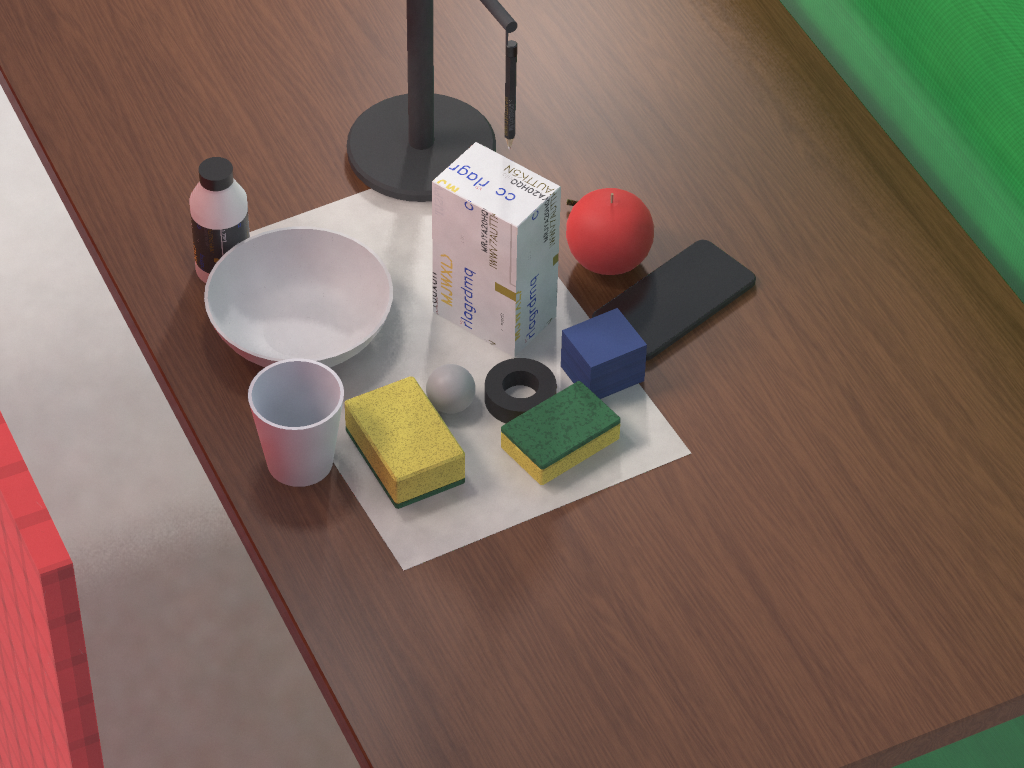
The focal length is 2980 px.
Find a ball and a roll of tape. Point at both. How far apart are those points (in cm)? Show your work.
Ball: pixel (450, 388), depth ≈ 254.6 cm
Roll of tape: pixel (515, 377), depth ≈ 259.1 cm
Gap in the image plane ≈ 5.6 cm
Depth gap = 259.1 - 254.6 = 4.5 cm
Total distance = √(gap in the image plane² + depth gap²) = √(5.6² + 4.5²) = 7.2 cm
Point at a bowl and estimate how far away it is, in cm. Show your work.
Pixel: (299, 296)
Edges: (204, 295), (392, 298)
Size in pixels = √((392 - 204)² + (298 - 295)²) = 188 px
Real size ≈ 16.4 cm
Depth = focal length · real size / size in pixels = 2980 · 16.4 / 188 = 260.0 cm
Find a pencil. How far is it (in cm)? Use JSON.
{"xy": [510, 91], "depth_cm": 254.1}
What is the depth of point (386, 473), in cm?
249.2
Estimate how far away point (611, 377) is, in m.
2.577
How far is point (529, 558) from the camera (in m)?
2.472
